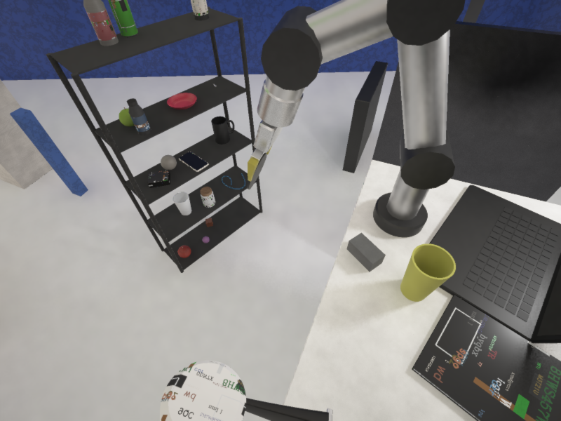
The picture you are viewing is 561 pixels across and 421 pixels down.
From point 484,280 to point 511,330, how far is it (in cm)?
9.5

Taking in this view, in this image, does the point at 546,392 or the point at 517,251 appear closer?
the point at 546,392

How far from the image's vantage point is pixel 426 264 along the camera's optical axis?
0.556 m

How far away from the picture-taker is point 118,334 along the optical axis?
1395mm

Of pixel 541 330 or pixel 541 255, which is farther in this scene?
pixel 541 255

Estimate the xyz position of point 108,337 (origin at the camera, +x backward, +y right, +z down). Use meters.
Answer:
(-1.385, -0.801, 0.592)

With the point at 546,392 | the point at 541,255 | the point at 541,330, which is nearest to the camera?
the point at 546,392

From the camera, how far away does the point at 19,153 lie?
1.952m

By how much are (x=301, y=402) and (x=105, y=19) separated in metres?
1.105

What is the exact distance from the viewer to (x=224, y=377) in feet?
0.861

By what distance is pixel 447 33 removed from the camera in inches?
15.65

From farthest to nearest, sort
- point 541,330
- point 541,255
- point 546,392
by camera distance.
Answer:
1. point 541,255
2. point 541,330
3. point 546,392

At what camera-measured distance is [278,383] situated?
4.096 ft

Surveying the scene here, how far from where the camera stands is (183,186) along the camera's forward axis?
79.91 inches

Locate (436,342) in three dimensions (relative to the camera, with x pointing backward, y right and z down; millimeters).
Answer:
(-511, 268, 226)

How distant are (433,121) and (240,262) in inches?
51.93

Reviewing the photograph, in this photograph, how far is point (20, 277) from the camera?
1602 millimetres

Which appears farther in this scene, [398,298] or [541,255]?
[541,255]

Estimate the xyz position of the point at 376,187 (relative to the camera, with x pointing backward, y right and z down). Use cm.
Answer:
(-77.0, 24.7, -5.9)

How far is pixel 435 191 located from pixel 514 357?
0.394m

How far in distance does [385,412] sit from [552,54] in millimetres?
833

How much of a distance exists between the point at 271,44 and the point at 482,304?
1.890 feet

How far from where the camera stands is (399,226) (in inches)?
25.31
